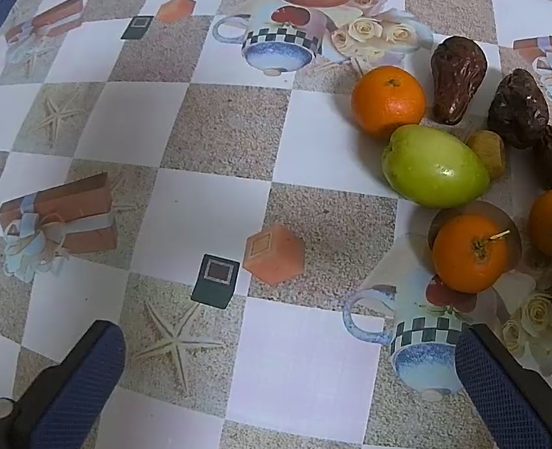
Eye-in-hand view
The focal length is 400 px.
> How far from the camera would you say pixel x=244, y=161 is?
8.4 in.
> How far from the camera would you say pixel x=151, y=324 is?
7.5 in.
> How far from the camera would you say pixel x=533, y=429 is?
2.5 in.
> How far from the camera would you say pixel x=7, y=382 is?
7.5 in.
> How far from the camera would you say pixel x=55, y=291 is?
8.0 in.
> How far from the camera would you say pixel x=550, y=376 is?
6.1 in.
